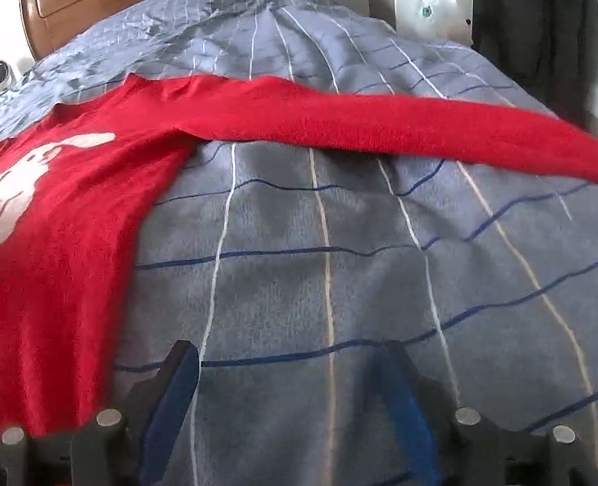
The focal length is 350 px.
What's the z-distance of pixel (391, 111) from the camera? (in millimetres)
223 millimetres
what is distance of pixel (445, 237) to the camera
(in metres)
0.162 metres
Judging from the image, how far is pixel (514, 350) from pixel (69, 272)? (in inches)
8.2 inches
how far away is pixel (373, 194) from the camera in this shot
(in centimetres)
19.4 centimetres
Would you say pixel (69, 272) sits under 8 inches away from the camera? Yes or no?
Yes
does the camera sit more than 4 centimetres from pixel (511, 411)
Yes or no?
Yes
